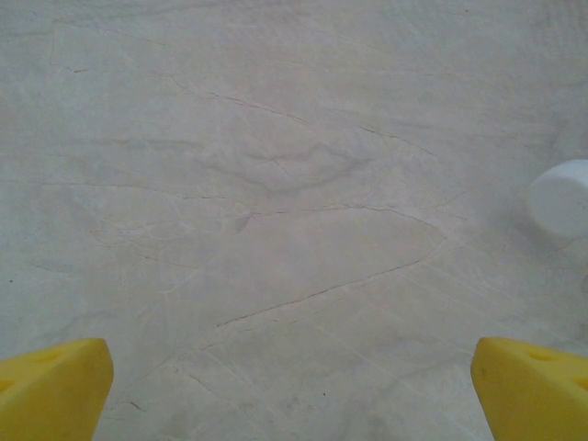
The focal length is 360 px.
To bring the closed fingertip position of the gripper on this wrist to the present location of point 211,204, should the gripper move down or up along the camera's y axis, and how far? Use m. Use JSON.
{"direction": "up", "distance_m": 0.044}

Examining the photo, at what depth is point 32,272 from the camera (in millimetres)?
159

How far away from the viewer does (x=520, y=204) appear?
7.67 inches

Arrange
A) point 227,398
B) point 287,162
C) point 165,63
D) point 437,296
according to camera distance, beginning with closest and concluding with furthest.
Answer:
point 227,398 → point 437,296 → point 287,162 → point 165,63

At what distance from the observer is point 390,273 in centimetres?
16.6

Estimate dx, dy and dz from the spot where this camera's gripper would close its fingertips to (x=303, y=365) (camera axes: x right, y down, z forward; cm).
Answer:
(0.5, 2.1, 4.8)

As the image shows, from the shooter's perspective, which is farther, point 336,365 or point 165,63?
point 165,63

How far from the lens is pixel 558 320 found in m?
0.16

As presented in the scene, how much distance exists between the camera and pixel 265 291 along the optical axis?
0.16 meters

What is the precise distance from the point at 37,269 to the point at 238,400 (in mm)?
107

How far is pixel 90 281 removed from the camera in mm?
157

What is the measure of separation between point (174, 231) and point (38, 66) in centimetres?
18.3

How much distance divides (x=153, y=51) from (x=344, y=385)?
0.26 m

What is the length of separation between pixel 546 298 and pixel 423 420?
84mm

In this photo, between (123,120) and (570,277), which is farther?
(123,120)

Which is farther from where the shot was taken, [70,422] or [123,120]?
[123,120]

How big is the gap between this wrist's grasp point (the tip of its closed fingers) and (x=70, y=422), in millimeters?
51

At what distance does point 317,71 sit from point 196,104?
92 millimetres

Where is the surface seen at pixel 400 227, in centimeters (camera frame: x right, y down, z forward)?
(5.6, 0.3, 18.2)

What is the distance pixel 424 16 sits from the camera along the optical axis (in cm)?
32.6

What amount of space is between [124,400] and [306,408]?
0.218ft

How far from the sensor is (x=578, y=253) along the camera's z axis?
0.18 meters

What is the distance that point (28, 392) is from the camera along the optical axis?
0.07m

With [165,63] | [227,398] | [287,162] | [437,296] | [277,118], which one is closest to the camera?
[227,398]

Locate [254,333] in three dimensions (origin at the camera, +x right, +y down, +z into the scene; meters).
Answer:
(-0.014, 0.046, 0.147)

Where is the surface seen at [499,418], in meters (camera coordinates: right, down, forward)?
(0.049, 0.046, 0.083)

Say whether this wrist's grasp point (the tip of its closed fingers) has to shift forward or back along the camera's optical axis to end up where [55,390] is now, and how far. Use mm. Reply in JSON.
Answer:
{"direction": "back", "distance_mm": 20}
